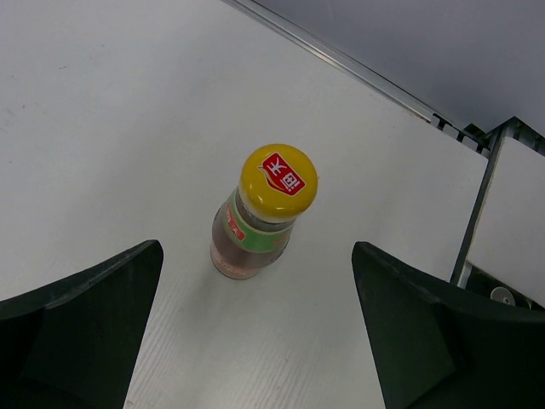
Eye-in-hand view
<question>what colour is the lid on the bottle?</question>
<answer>the lid is yellow, with a red and white logo on top.</answer>
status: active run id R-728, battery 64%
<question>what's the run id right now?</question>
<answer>it's R-728</answer>
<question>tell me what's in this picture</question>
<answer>a small bottle with a yellow cap and a green and red label stands on a light grey surface, with two black gripper fingers at the bottom of the view.</answer>
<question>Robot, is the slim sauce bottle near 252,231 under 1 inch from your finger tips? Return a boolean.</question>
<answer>True</answer>
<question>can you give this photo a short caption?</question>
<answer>a small capped bottle standing on a pale tabletop between two dark gripper fingers.</answer>
